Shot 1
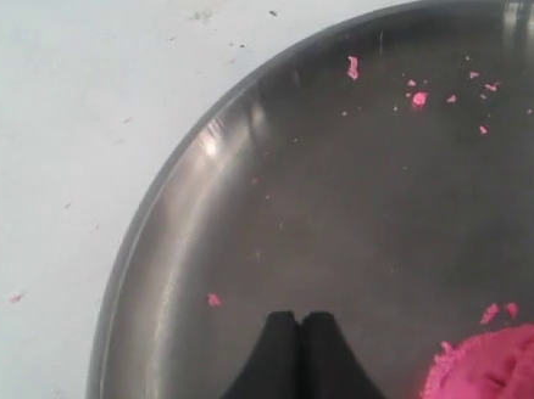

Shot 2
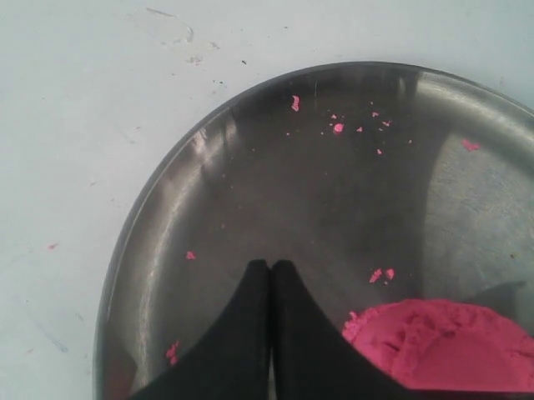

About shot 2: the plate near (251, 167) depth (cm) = 19.8
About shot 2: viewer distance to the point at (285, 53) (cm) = 24.3
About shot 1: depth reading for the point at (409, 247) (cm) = 18.6
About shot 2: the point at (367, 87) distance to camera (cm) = 22.7
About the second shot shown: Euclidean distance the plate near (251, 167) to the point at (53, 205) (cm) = 8.9
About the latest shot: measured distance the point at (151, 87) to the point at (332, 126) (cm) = 9.8
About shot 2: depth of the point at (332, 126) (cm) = 21.8
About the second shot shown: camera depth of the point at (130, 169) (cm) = 19.2
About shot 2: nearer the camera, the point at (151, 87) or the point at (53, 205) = point at (53, 205)
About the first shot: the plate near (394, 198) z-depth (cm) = 19.4
